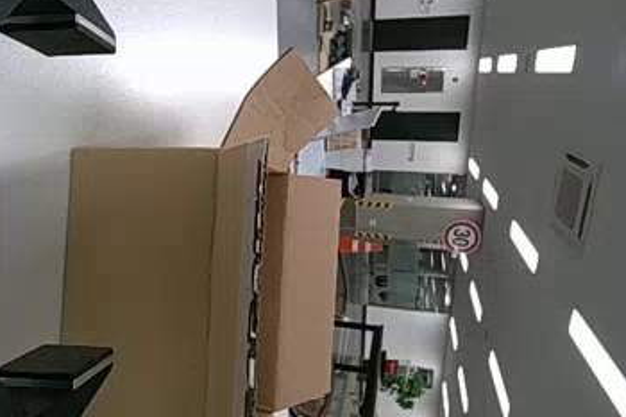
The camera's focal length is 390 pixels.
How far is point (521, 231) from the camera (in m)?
5.488
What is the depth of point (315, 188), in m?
0.382
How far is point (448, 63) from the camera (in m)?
9.402
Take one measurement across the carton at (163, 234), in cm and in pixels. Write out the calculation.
Physical size ≈ 24.3 cm
Edge pixels: (68, 234), (337, 234)
Apparent size = 337 - 68 = 269 px
